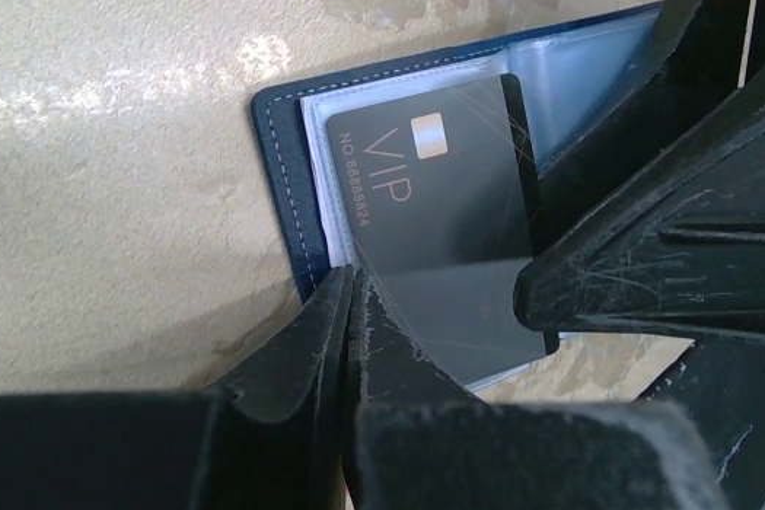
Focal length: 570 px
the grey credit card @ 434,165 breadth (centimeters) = 5.0
